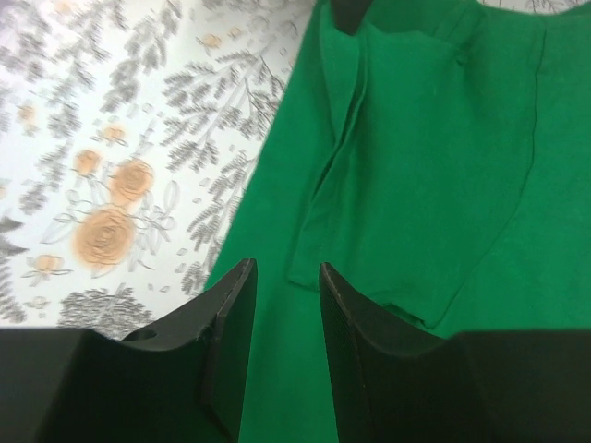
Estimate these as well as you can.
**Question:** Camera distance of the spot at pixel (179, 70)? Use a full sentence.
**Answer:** Measured from the camera, the spot at pixel (179, 70) is 26.4 centimeters away.

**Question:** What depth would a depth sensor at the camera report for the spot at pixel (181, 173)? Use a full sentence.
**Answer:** The camera sees the spot at pixel (181, 173) at a depth of 24.1 centimeters.

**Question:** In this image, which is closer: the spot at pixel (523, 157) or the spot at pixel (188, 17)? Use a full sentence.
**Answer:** Of the spot at pixel (523, 157) and the spot at pixel (188, 17), the one in front from the camera's view is the spot at pixel (523, 157).

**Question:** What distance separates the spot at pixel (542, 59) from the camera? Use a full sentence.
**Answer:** The camera is separated from the spot at pixel (542, 59) by 21.7 centimeters.

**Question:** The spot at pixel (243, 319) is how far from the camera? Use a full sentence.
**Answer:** The range from the camera to the spot at pixel (243, 319) is 10.7 centimeters.

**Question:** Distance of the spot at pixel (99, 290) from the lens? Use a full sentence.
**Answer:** The camera sees the spot at pixel (99, 290) at a depth of 22.5 centimeters.

